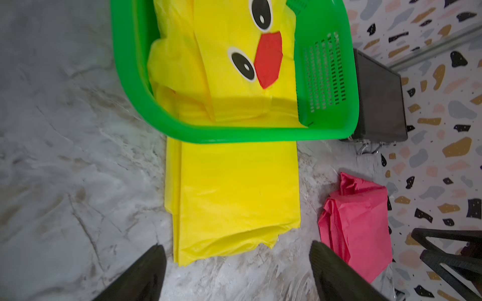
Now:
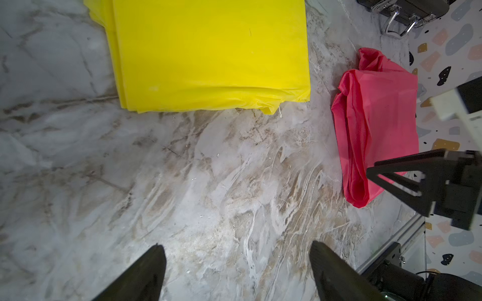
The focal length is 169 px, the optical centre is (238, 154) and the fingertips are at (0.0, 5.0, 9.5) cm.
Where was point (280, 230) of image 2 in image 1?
out of view
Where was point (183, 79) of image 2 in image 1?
[214, 235]
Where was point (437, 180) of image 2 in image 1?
out of view
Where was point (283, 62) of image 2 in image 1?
[281, 206]
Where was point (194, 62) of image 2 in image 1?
[222, 223]
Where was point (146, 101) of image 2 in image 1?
[190, 258]
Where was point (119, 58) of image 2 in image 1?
[179, 232]
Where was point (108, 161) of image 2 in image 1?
out of view
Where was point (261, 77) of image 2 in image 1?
[265, 222]
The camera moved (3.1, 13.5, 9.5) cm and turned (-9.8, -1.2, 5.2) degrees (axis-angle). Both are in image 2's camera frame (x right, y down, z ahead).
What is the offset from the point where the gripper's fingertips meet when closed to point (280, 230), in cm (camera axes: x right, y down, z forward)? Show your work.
Same point in image 1: out of view, so can't triangulate
Depth ≈ 23.8 cm
Right of the camera ≈ 5.9 cm
Down from the camera ≈ 9.9 cm
Offset = (right, down, depth) - fingertips = (5.9, 9.9, 23.8) - (0.0, 5.0, 9.5) = (5.9, 4.9, 14.3) cm
Would the fingertips close on that exact spot? no
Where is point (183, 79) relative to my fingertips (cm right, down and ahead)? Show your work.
Same point in image 1: (214, 235)
Lens distortion: small, but non-square pixels can throw off triangulation
Depth ≈ 15.8 cm
Right of the camera ≈ -5.2 cm
Down from the camera ≈ -6.6 cm
Offset = (right, down, depth) - fingertips = (-5.2, -6.6, 15.8) - (0.0, 5.0, 9.5) = (-5.2, -11.6, 6.3) cm
Would the fingertips close on that exact spot? no
